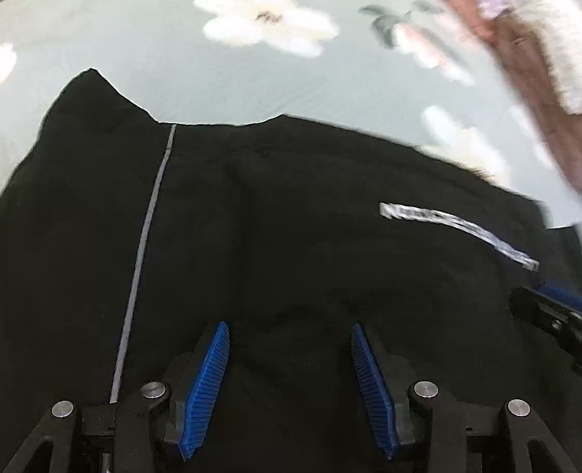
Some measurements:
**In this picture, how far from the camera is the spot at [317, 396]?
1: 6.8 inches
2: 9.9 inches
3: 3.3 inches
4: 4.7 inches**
4

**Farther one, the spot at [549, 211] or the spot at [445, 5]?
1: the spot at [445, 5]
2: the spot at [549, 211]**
1

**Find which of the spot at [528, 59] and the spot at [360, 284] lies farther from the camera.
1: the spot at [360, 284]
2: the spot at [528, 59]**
2

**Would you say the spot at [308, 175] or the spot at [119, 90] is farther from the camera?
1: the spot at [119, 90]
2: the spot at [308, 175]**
1

